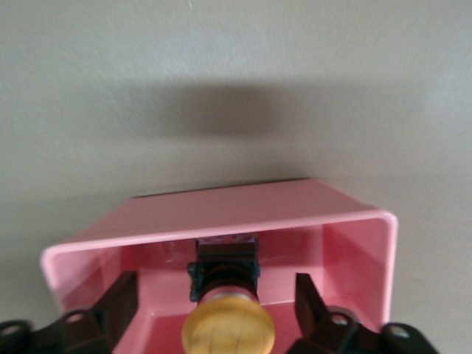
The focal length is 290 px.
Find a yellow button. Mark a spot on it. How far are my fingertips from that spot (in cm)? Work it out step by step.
Where the fingertips would meet: pixel (219, 282), depth ≈ 16.4 cm
Yellow button: pixel (225, 324), depth ≈ 11.4 cm
Ahead = object depth − fingertip depth = 11.4 − 16.4 = -5.0 cm
Right of the fingertips ≈ 0.6 cm
Down from the fingertips ≈ -0.1 cm
Straight-line distance = √(ahead² + right² + down²) = √((-5.0)² + 0.6² + (-0.1)²) = 5.0 cm
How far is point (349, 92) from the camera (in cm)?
17.1
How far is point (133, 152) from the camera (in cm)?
17.4
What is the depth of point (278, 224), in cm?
11.7
